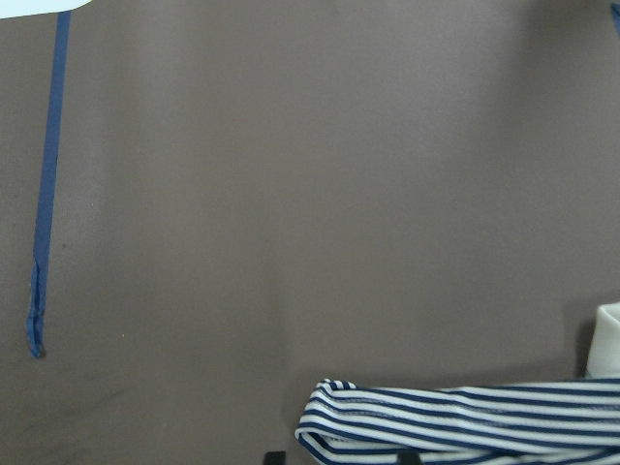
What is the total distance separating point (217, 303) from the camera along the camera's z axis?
262 millimetres

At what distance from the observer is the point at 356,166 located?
0.961 ft

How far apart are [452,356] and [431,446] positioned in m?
0.048

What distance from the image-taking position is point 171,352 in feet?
0.830

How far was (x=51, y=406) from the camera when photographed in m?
0.244

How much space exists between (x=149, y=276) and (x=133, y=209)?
46 millimetres

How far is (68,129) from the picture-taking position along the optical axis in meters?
0.306

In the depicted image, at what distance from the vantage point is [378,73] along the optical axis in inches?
12.54

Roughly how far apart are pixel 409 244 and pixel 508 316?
6.8 cm

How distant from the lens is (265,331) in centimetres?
25.6

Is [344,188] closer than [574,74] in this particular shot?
Yes

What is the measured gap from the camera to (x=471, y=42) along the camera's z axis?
1.074 ft

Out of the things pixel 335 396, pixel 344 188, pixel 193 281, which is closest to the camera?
pixel 335 396

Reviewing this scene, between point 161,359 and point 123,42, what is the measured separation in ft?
0.767

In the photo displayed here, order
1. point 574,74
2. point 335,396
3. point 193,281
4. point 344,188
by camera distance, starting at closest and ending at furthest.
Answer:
point 335,396, point 193,281, point 344,188, point 574,74

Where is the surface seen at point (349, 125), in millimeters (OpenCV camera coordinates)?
(26, -74, 304)

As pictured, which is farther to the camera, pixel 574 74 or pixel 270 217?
pixel 574 74

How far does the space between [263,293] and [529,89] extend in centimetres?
23.0

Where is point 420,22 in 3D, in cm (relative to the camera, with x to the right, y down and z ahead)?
(8.2, -15.8, 33.4)

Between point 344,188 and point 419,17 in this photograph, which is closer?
point 344,188

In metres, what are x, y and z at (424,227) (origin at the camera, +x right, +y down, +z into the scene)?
(0.070, -0.005, 0.277)

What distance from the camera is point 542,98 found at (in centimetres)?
30.9

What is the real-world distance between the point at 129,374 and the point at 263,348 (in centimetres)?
7.5
